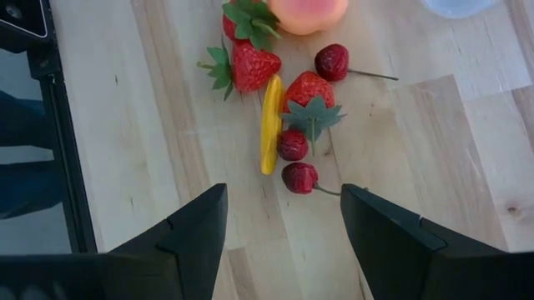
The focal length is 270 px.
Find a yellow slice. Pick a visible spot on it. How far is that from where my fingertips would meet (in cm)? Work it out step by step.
Where the fingertips would meet: at (292, 195), depth ≈ 10.9 cm
Yellow slice: at (273, 101), depth ≈ 17.9 cm
Ahead = object depth - fingertip depth = 17.9 - 10.9 = 7.0 cm
Right of the fingertips ≈ -0.6 cm
Down from the fingertips ≈ -5.0 cm
Total distance = √(ahead² + right² + down²) = √(7.0² + (-0.6)² + (-5.0)²) = 8.6 cm
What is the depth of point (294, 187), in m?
0.171
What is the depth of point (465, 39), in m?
0.179
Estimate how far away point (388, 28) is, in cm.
18.5
